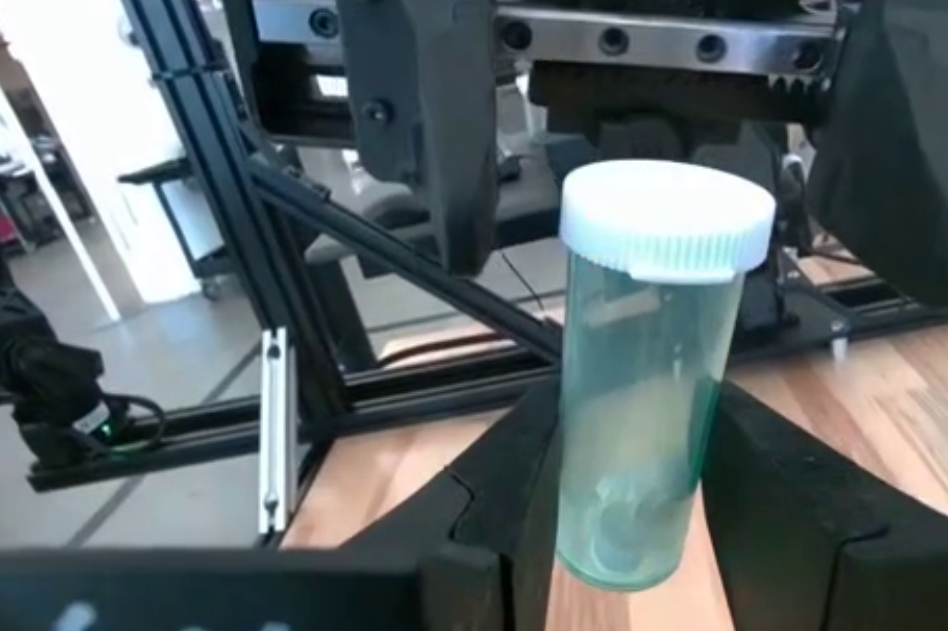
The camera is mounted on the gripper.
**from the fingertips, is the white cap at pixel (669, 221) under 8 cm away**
Yes

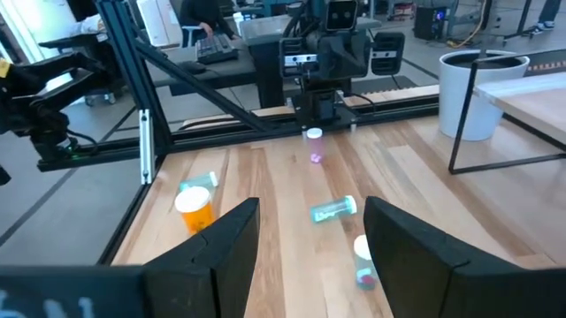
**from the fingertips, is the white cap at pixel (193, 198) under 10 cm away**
No

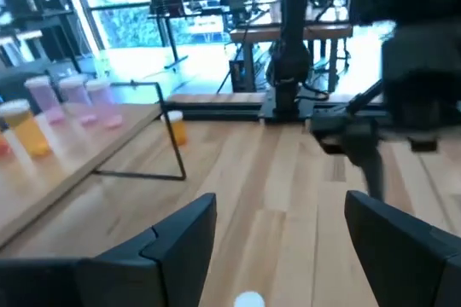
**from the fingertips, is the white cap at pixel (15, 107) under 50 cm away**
Yes

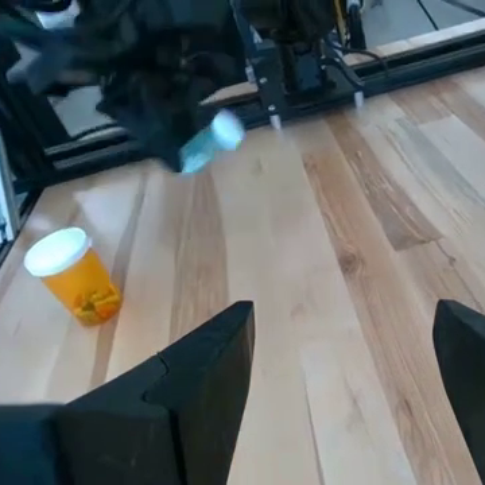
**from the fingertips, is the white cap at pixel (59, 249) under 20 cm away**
No

